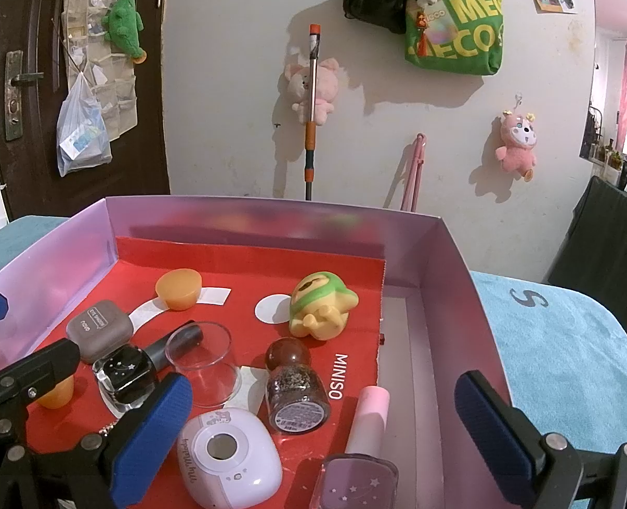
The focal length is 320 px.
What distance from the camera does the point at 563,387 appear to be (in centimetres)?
15.9

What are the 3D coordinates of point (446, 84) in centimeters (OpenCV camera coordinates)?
(45.8, -60.7, 93.6)

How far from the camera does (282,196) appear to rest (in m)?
1.281

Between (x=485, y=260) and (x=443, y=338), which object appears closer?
(x=443, y=338)

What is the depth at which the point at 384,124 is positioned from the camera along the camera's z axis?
41.68 inches

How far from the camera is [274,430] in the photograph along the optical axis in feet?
0.477

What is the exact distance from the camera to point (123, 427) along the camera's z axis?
6.6cm

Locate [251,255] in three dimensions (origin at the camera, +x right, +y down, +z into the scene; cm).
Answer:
(-5.0, 0.0, 25.4)

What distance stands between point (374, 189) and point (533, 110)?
0.717 m

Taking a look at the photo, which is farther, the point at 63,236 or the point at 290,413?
the point at 63,236

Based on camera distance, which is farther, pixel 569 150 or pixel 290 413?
pixel 569 150

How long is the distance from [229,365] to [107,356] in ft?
0.259

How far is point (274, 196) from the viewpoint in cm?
129.0

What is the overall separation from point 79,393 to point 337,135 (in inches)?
44.29

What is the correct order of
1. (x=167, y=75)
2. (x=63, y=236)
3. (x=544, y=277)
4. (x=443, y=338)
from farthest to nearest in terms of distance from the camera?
(x=544, y=277) → (x=167, y=75) → (x=63, y=236) → (x=443, y=338)

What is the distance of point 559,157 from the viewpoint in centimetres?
93.4

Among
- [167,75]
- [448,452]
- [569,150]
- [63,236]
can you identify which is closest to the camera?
[448,452]

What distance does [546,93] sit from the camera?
2.739 ft

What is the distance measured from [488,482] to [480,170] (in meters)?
1.196

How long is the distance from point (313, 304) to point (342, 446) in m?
0.084

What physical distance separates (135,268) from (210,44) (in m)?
1.147

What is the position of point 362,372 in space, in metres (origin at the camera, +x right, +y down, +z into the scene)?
(0.029, 0.070, 0.179)

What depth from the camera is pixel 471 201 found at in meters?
1.120
